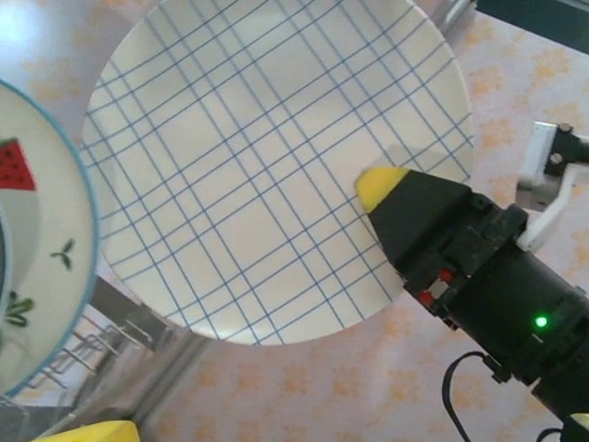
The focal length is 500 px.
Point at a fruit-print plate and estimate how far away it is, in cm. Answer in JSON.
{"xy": [33, 170], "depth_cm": 28.6}
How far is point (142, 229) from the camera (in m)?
0.317
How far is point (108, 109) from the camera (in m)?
0.325
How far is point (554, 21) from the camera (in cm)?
311.6
